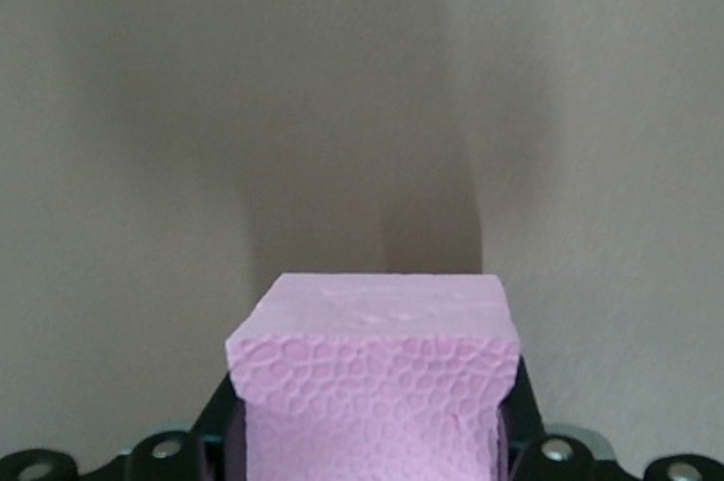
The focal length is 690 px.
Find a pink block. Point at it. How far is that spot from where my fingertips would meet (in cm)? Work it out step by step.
Where the fingertips would meet: at (379, 414), depth ≈ 16.4 cm
Pink block: at (371, 378), depth ≈ 13.0 cm
Forward = object depth - fingertip depth = 13.0 - 16.4 = -3.4 cm
Right of the fingertips ≈ 0.1 cm
Down from the fingertips ≈ -2.0 cm
Straight-line distance = √(forward² + right² + down²) = √((-3.4)² + 0.1² + (-2.0)²) = 3.9 cm
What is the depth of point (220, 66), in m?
0.210
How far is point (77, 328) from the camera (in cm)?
22.0
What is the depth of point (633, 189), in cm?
20.6
